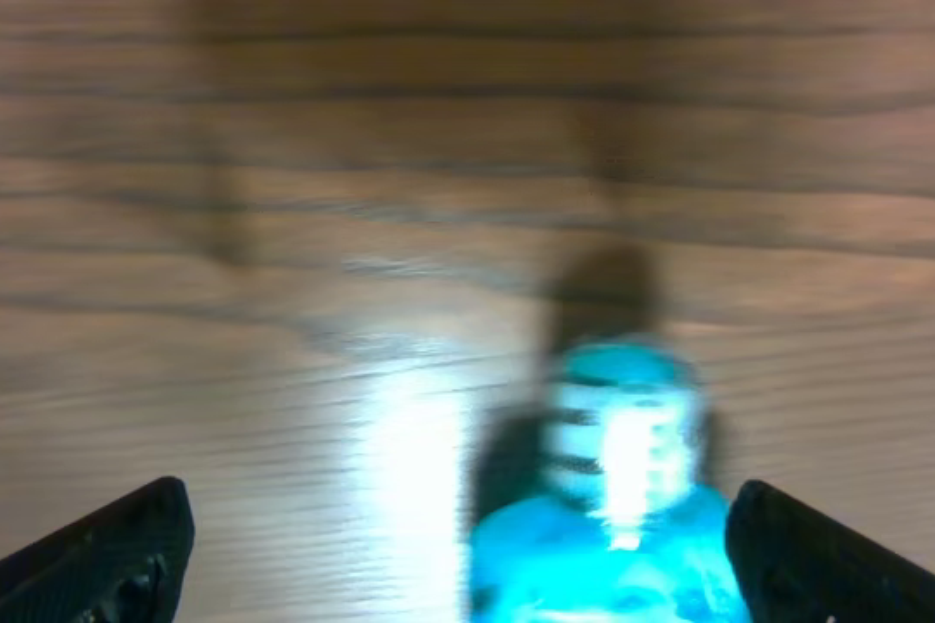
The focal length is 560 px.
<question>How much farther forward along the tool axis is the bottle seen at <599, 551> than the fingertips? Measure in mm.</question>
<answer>Approx. 16 mm.</answer>
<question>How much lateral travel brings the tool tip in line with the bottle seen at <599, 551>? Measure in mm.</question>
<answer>Right: 32 mm.</answer>
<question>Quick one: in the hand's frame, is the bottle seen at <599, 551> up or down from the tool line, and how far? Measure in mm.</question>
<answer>Down: 28 mm.</answer>
